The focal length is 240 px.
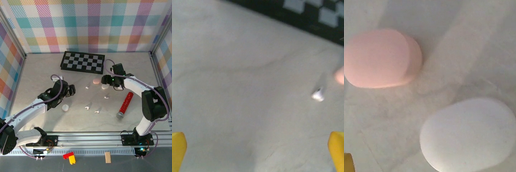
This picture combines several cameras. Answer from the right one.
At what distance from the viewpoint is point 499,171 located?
0.157 m

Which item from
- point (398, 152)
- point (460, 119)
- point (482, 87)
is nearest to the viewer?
point (460, 119)

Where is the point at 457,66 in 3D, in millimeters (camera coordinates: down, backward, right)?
(-14, -167, 19)

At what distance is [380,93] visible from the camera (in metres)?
0.195

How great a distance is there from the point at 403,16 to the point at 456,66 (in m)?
0.059

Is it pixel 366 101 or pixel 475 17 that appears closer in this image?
pixel 475 17

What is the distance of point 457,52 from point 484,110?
2.00 inches

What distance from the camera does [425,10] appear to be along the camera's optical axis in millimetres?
177

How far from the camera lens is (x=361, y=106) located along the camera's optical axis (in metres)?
0.203

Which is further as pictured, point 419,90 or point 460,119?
point 419,90

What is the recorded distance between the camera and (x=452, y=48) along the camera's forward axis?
0.553 ft

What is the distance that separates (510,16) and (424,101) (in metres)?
0.084

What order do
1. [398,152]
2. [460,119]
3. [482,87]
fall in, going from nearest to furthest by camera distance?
[460,119] → [482,87] → [398,152]

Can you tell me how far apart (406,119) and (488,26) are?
90 mm

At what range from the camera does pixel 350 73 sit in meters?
0.176

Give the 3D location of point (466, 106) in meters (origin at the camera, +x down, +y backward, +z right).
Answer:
(0.012, -0.140, 0.021)

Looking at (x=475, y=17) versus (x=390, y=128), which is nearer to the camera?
(x=475, y=17)

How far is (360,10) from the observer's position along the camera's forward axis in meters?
0.202

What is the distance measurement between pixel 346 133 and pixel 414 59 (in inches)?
3.90

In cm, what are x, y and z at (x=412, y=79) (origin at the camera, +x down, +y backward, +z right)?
(-0.5, -18.2, -1.3)

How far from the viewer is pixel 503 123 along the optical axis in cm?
13.1

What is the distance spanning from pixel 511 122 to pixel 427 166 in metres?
0.077

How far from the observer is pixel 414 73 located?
0.559 ft
